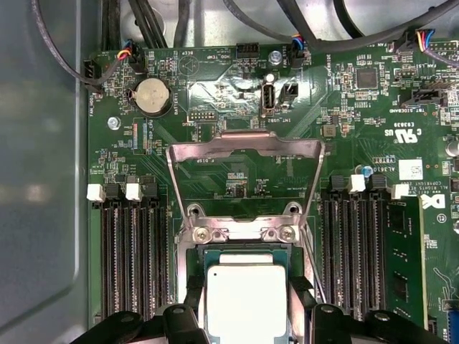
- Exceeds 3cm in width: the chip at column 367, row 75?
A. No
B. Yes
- A
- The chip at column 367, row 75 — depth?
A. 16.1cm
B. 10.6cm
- A
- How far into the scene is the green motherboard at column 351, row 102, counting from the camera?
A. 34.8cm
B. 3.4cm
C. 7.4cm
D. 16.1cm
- D
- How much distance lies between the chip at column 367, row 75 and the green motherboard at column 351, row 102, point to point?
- 1.8cm
